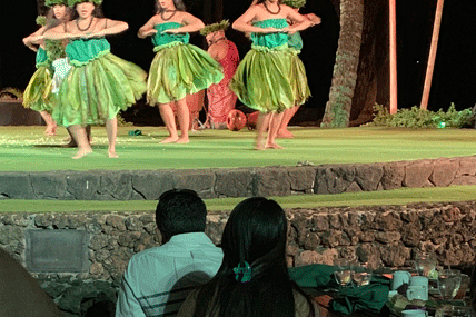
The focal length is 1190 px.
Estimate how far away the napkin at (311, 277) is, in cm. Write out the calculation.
Edges: (288, 270), (334, 270)
Physical size: about 20.5 cm
Size in pixels = 334 - 288 = 46 px
Depth = focal length * physical size / size in pixels = 1190 * 20.5 / 46 = 530.3 cm
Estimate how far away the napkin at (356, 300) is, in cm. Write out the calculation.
Edges: (332, 300), (388, 297)
Physical size: about 21.5 cm
Size in pixels = sqrt((388 - 332)^2 + (300 - 297)^2) = 56 px
Depth = focal length * physical size / size in pixels = 1190 * 21.5 / 56 = 456.9 cm
